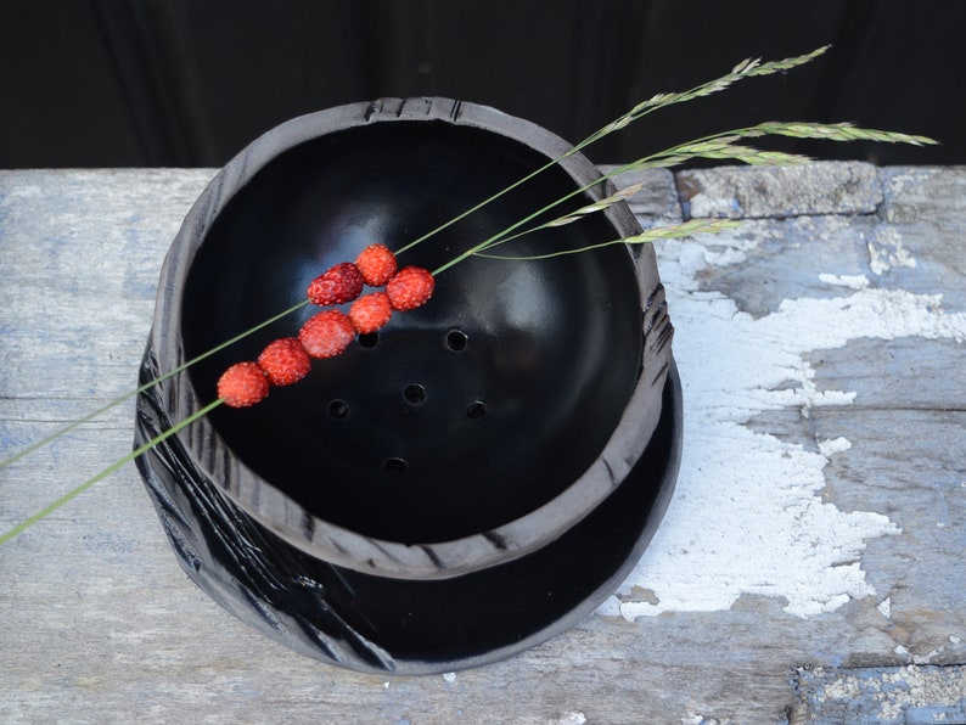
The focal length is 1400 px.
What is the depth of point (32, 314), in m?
0.438
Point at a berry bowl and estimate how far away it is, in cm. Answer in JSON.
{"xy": [417, 405], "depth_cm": 41.2}
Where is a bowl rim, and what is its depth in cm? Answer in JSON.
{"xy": [348, 539], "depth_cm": 33.4}
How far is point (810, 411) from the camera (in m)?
0.433
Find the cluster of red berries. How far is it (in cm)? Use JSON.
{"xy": [330, 322], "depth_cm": 38.1}
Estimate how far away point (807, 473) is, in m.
0.424
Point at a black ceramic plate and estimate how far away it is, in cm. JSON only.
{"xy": [399, 603], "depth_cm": 39.0}
